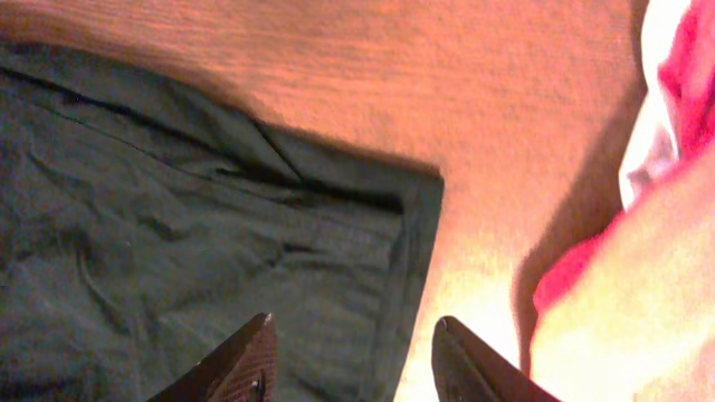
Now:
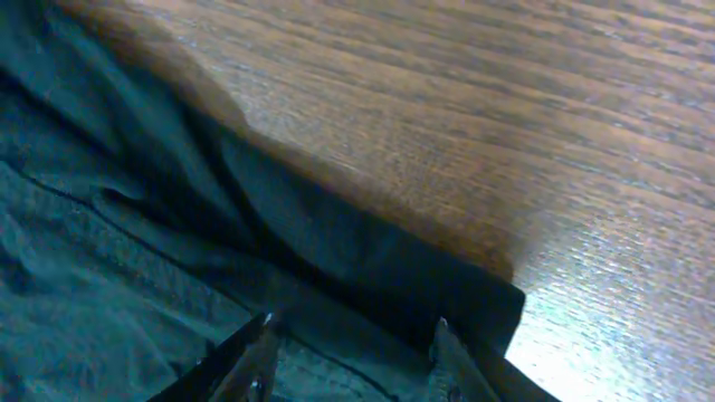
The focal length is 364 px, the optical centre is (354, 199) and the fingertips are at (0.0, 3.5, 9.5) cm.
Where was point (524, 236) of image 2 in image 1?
[440, 152]
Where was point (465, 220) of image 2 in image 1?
[409, 151]
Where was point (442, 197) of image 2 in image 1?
[396, 141]
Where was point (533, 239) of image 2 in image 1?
[444, 152]
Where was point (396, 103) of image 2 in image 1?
[364, 99]
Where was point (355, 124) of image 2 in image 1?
[345, 113]
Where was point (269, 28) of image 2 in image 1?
[291, 72]
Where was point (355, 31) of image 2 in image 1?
[337, 67]
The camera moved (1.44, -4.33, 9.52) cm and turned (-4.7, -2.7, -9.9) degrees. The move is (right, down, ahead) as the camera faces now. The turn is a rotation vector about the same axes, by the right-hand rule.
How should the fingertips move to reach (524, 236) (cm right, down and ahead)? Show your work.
In image 1: (440, 152)
Lens distortion: small
Without the rotation = (440, 152) rotated by (4.7, 2.7, 9.9) degrees = (469, 138)
Parallax in y = 138 − 236 = -98 px
Pixels from centre = 138 − 199 = -61 px
Depth = (focal length × move down − pixels from centre × move ahead) ÷ parallax = (364 × (-4.33) − (-61) × 9.52) ÷ (-98) = (-1576.12 − (-580.72)) ÷ (-98) = -995.4 ÷ (-98) = 10.2 cm
Right of the camera = (x − centre x) × depth ÷ focal length = (524 − 354) × 10.2 ÷ 364 = 4.8 cm
Down from the camera = (y − centre y) × depth ÷ focal length = (236 − 199) × 10.2 ÷ 364 = 1.0 cm
From the fingertips = (right, down, depth) − fingertips = (4.8, 1.0, 10.2) − (0.0, 3.5, 9.5) = (4.8, -2.5, 0.7) cm
Between the fingers? no
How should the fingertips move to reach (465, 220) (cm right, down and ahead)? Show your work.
In image 1: (409, 151)
Lens distortion: small
Without the rotation = (409, 151) rotated by (4.7, 2.7, 9.9) degrees = (438, 132)
Parallax in y = 132 − 220 = -88 px
Pixels from centre = 132 − 199 = -67 px
Depth = (focal length × move down − pixels from centre × move ahead) ÷ parallax = (364 × (-4.33) − (-67) × 9.52) ÷ (-88) = (-1576.12 − (-637.84)) ÷ (-88) = -938.28 ÷ (-88) = 10.7 cm
Right of the camera = (x − centre x) × depth ÷ focal length = (465 − 354) × 10.7 ÷ 364 = 3.3 cm
Down from the camera = (y − centre y) × depth ÷ focal length = (220 − 199) × 10.7 ÷ 364 = 0.6 cm
From the fingertips = (right, down, depth) − fingertips = (3.3, 0.6, 10.7) − (0.0, 3.5, 9.5) = (3.3, -2.9, 1.2) cm
Between the fingers? no
